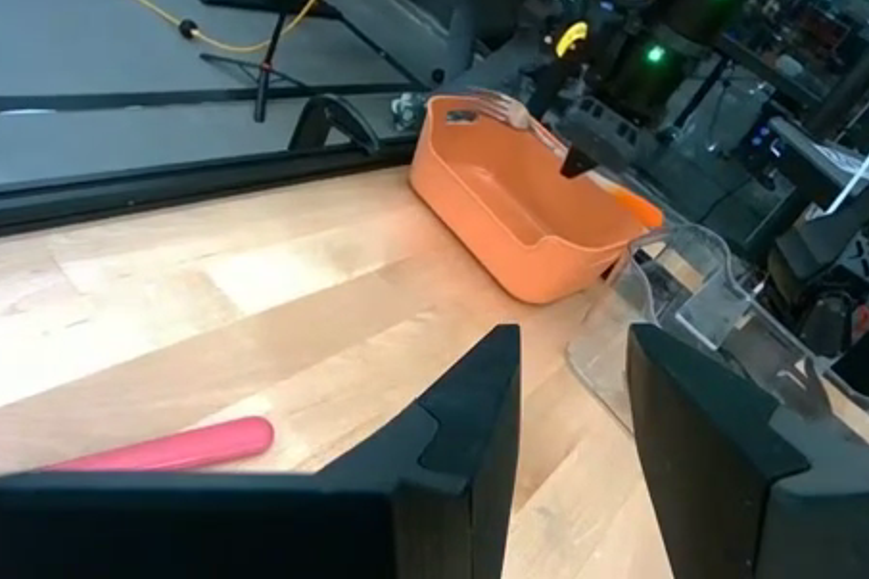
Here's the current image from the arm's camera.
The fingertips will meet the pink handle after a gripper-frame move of 15 cm to the left, 14 cm down and 15 cm forward.
